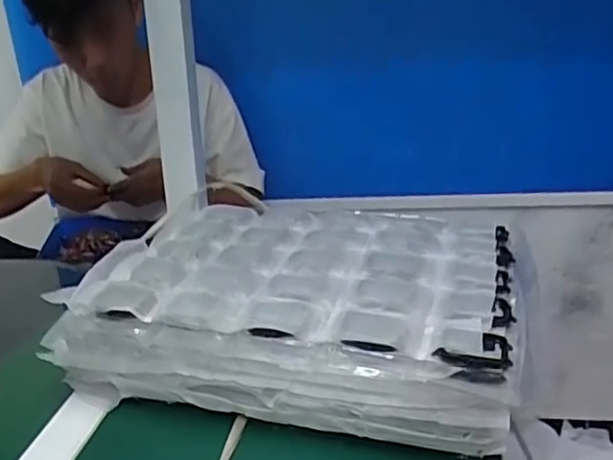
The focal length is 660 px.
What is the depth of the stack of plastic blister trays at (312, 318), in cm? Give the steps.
Edges: (47, 293), (524, 352)
Real span ≈ 40.7 cm
Span in the image = √((524 - 47)² + (352 - 293)²) = 481 px
Depth = focal length · real span / span in the image = 660 · 40.7 / 481 = 55.8 cm
